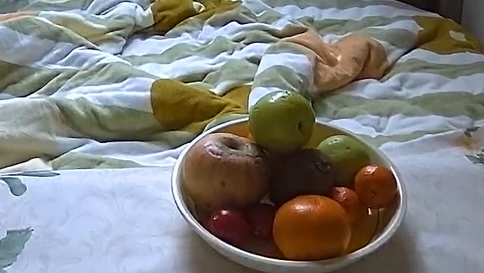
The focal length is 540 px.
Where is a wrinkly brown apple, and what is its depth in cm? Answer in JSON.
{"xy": [227, 170], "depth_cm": 40.7}
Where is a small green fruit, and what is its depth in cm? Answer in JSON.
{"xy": [279, 117], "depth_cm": 42.0}
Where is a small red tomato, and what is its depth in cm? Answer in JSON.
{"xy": [227, 223], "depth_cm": 39.9}
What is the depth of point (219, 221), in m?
0.400
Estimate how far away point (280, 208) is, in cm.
39.3
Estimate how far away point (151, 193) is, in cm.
48.2
